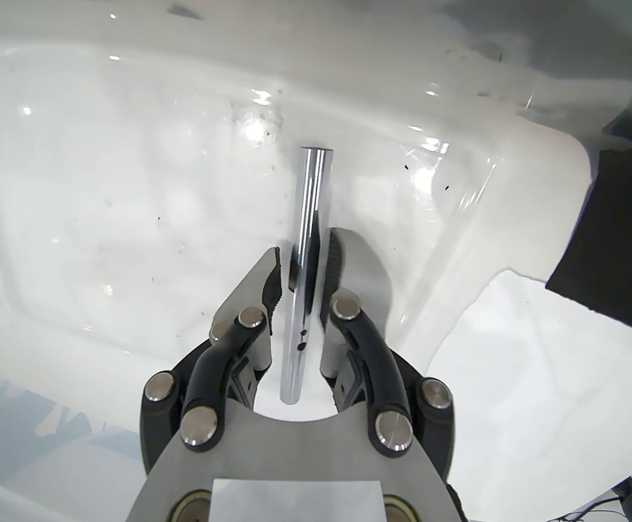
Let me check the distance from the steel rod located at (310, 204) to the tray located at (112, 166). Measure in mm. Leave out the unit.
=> 96
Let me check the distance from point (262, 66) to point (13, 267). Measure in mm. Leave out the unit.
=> 198
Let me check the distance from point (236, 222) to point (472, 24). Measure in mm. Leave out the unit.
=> 123
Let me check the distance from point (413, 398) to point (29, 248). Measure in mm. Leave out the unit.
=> 216
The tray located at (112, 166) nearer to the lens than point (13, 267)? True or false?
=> True
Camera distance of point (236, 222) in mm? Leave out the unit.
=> 125
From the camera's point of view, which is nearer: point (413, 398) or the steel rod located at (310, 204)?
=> point (413, 398)
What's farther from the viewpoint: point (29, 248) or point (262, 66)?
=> point (29, 248)
